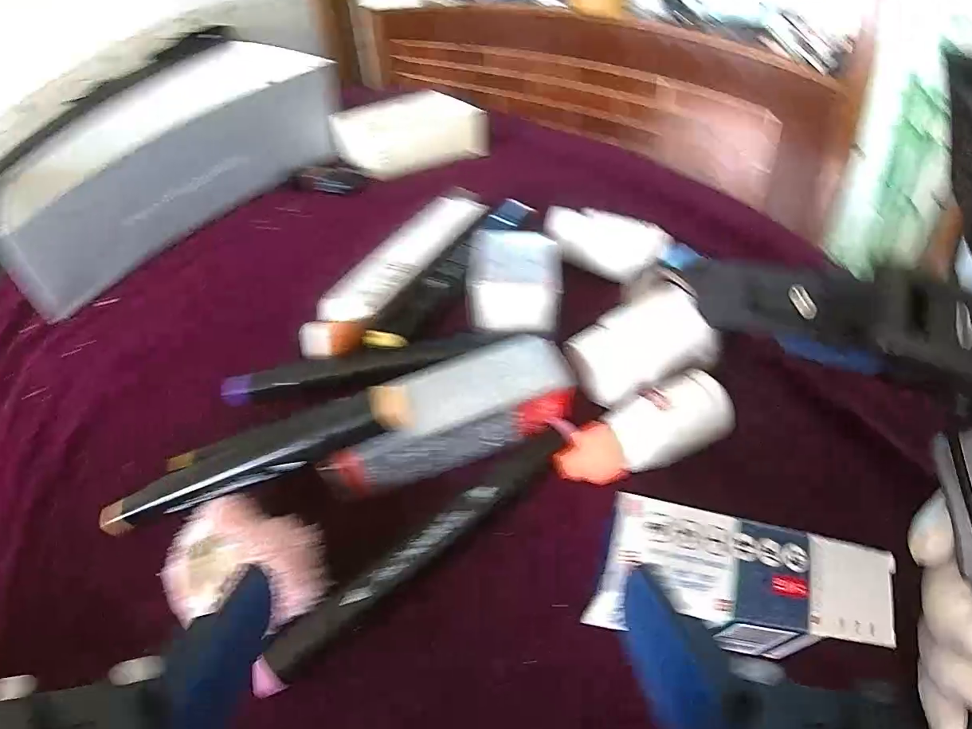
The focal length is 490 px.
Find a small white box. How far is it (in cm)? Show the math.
Position in the image: (513, 276)
Edges: (467, 279), (560, 283)
Size in pixels = √((560 - 467)² + (283 - 279)²) = 93 px
Actual size ≈ 4.2 cm
Distance from the camera = focal length × actual size / size in pixels = 490 × 4.2 / 93 = 22.1 cm
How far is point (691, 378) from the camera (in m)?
0.168
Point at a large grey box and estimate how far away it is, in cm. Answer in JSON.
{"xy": [217, 128], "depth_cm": 27.8}
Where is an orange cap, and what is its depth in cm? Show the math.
Position in the image: (593, 456)
Edges: (576, 431), (600, 484)
Size in pixels = √((600 - 576)² + (484 - 431)²) = 58 px
Actual size ≈ 2.2 cm
Distance from the camera = focal length × actual size / size in pixels = 490 × 2.2 / 58 = 18.6 cm
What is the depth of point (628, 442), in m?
0.165
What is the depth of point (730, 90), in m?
0.549
